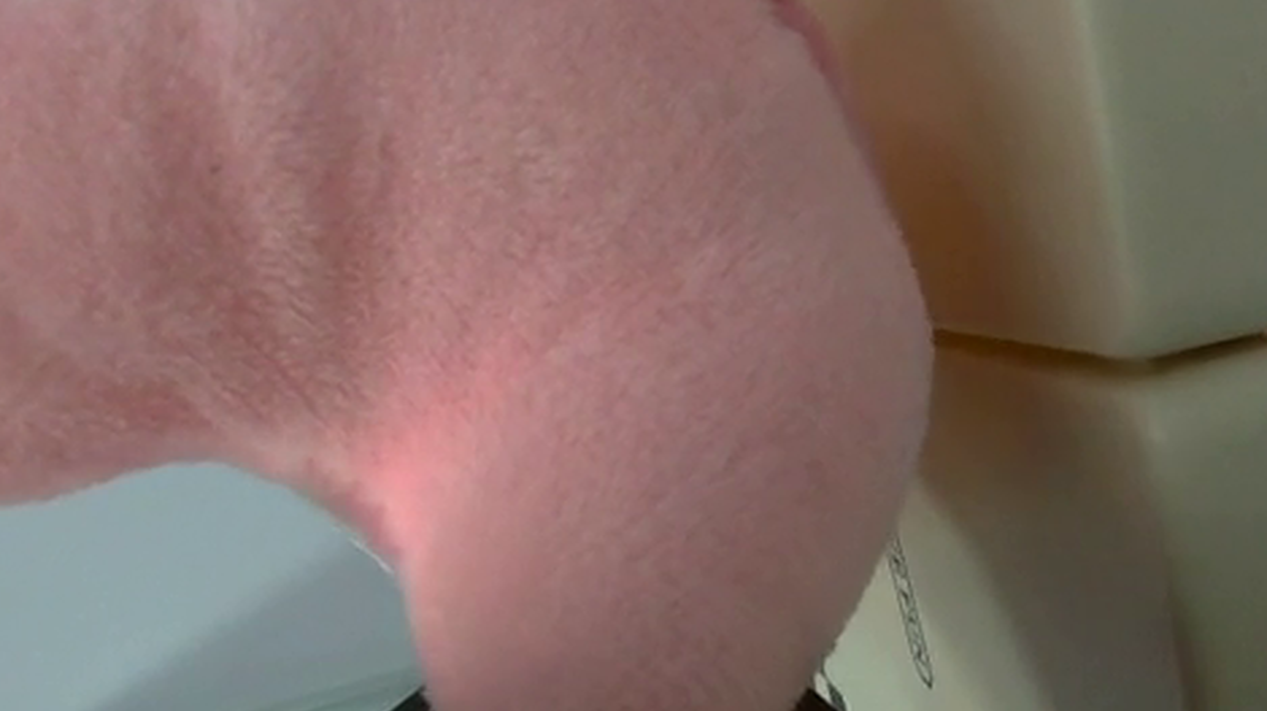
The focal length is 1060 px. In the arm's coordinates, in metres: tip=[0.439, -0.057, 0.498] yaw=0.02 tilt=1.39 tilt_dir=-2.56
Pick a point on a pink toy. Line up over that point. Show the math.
Pink toy: pixel (398, 166)
Going straight down, the gripper lands at: (919, 495)
Error right in the image ≈ -0.024 m
Error up in the image ≈ 0.089 m
Image right, in the arm's axes = (cos(yaw), sin(yaw)) = (cos(0.02), sin(0.02)) = (1.000, 0.020)
Image up, in the arm's axes = (-sin(yaw), cos(yaw)) = (-0.020, 1.000)
Move = error right × image right + error up × image up = -0.024 × (1.000, 0.020) + 0.089 × (-0.020, 1.000) = (-0.026, 0.089) m
New position = tip + move = (0.439, -0.057) + (-0.026, 0.089) = (0.413, 0.032) m
Distance to move = √((-0.026)² + 0.089²) = 0.093 m
Lined up before moving (within 0.02 m)? 0.093 ≥ 0.02, so no
